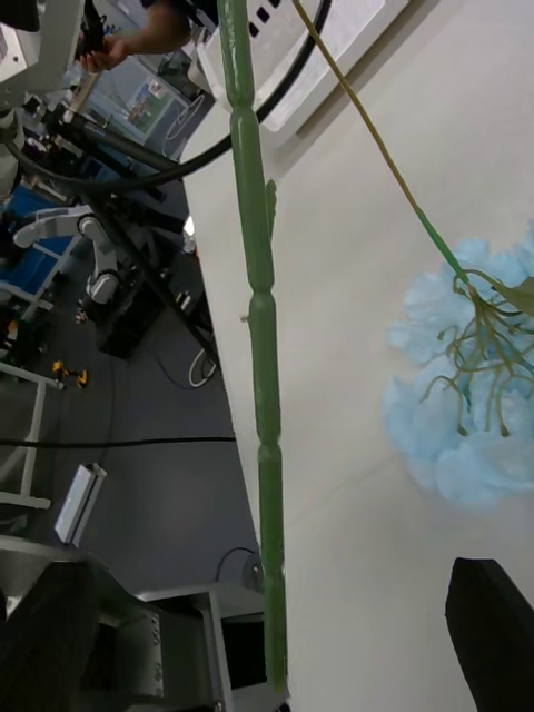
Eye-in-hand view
What's the length of the vector from point (473, 419) to point (429, 195) in centimeters? 21.8 cm
Who is nearer to the camera, point (121, 466) or point (426, 447)? Point (426, 447)
Distance, point (121, 466) to point (383, 100) in centimeters? 208.0 cm
Which has the larger depth value, point (383, 100) or point (453, 174)? Point (383, 100)
Point (71, 269) or point (429, 195): which one is nearer the camera? Point (429, 195)
Not the pixel distance, the real one: how far is point (426, 447) from point (453, 174) in centimeters? 24.2 cm
Point (473, 419) is how far from the camera in centimeters? 27.4 cm
